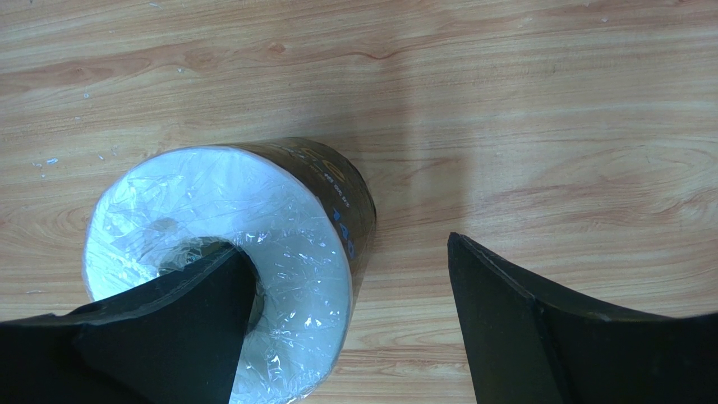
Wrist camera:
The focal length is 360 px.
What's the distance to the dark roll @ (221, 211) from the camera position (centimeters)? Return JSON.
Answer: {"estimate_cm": 11.3}
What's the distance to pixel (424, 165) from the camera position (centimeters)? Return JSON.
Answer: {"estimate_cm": 20.9}
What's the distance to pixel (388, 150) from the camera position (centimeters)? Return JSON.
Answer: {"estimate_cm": 21.0}
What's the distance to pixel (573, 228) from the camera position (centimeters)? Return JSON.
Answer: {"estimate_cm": 20.2}
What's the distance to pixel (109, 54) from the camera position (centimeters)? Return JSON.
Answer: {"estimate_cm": 22.5}
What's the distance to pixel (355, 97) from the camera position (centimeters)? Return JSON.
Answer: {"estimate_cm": 20.8}
